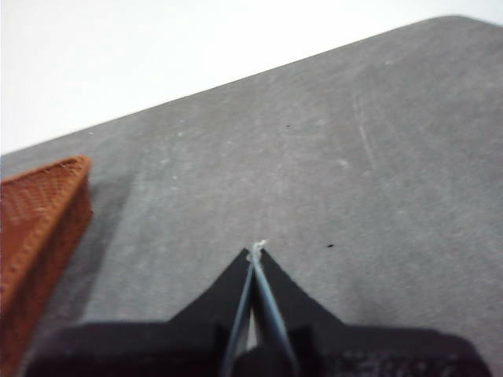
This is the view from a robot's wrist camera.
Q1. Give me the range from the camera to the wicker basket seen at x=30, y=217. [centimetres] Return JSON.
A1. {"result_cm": 46.0}

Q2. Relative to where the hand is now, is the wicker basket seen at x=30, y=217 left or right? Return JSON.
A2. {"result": "left"}

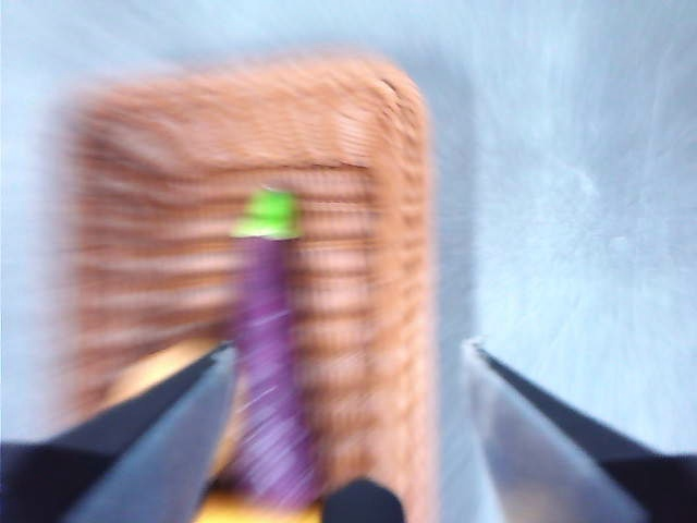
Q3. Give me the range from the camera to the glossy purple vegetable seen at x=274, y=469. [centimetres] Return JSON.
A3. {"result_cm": 6.1}

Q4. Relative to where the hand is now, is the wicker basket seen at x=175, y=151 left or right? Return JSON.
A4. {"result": "left"}

